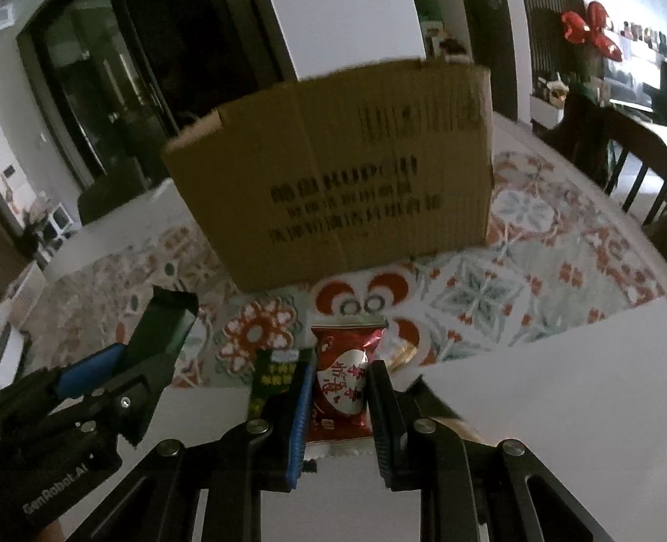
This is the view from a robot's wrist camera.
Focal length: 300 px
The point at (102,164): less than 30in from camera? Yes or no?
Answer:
No
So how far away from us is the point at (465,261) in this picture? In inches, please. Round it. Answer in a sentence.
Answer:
The z-distance from the camera to the point at (465,261) is 9in.
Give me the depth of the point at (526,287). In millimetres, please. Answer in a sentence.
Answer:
The estimated depth of the point at (526,287) from the camera is 200mm.
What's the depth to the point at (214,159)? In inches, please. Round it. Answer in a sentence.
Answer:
In this image, the depth of the point at (214,159) is roughly 7in.
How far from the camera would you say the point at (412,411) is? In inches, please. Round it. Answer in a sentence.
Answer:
The point at (412,411) lies at roughly 3in from the camera.
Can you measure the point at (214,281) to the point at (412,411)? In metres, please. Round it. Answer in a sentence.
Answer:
Going straight from the point at (214,281) to the point at (412,411) covers 0.28m.
